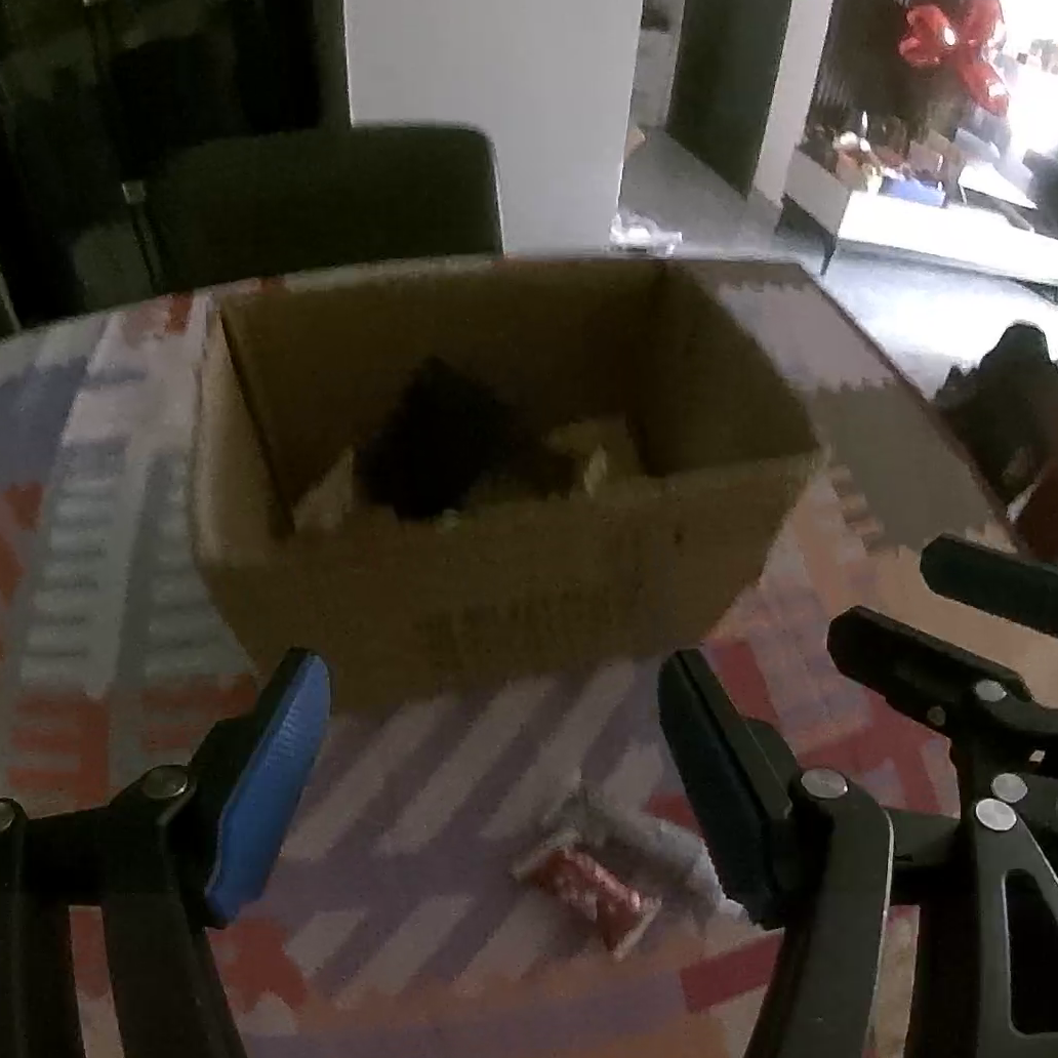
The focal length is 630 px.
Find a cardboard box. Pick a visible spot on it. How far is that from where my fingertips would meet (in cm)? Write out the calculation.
Where the fingertips would meet: pixel (492, 664), depth ≈ 13.1 cm
Cardboard box: pixel (487, 596), depth ≈ 22.9 cm
Ahead = object depth − fingertip depth = 22.9 − 13.1 = 9.8 cm
Right of the fingertips ≈ -0.2 cm
Down from the fingertips ≈ 0.0 cm
Total distance = √(ahead² + right² + down²) = √(9.8² + (-0.2)² + 0.0²) = 9.8 cm
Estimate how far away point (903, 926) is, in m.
0.22
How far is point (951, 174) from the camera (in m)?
1.81
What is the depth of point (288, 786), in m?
0.09
